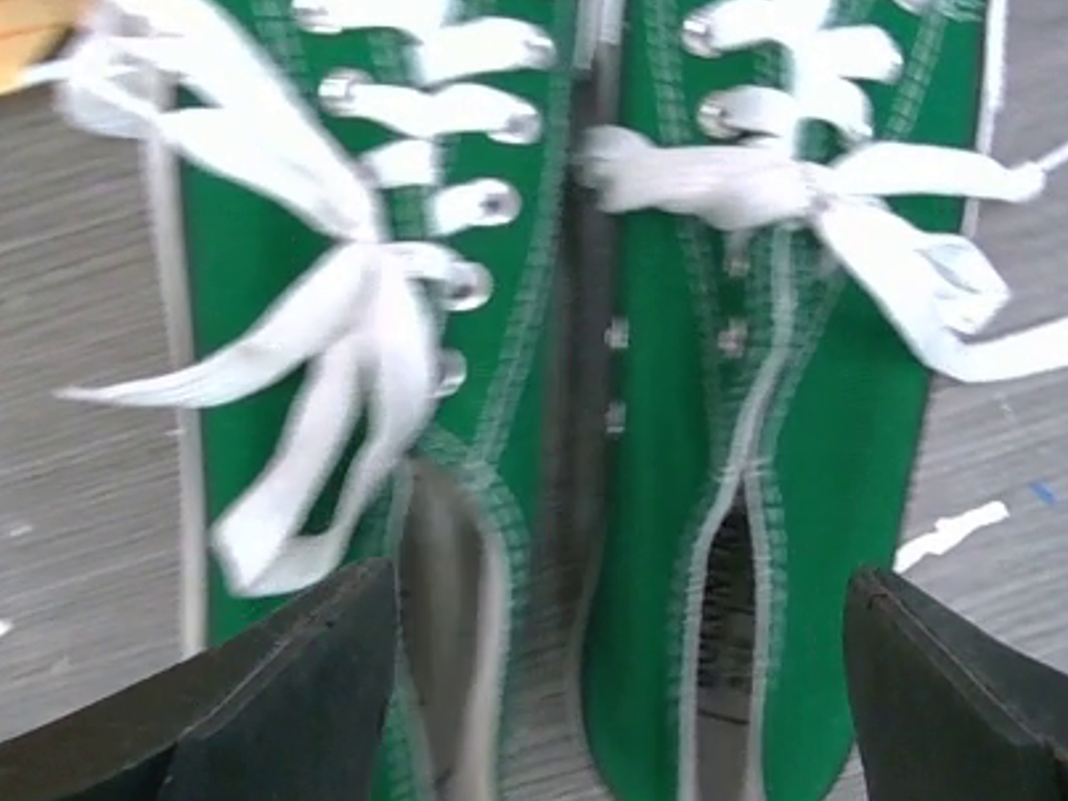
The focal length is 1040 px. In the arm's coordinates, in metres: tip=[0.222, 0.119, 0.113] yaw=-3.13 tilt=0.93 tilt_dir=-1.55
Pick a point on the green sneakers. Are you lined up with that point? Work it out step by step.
Green sneakers: at (833, 425)
Going straight down, the gripper lands at: (625, 571)
Error right in the image ≈ 0.041 m
Error up in the image ≈ 0.029 m
Image right, in the arm's axes = (cos(yaw), sin(yaw)) = (cos(-3.13), sin(-3.13)) = (-1.000, -0.012)
Image up, in the arm's axes = (-sin(yaw), cos(yaw)) = (0.012, -1.000)
Move = error right × image right + error up × image up = 0.041 × (-1.000, -0.012) + 0.029 × (0.012, -1.000) = (-0.041, -0.029) m
Target = tip + move = (0.222, 0.119) + (-0.041, -0.029) = (0.181, 0.090) m
Length of the move = √((-0.041)² + (-0.029)²) = 0.050 m
Lined up (within 0.02 m)? 0.050 ≥ 0.02, so no
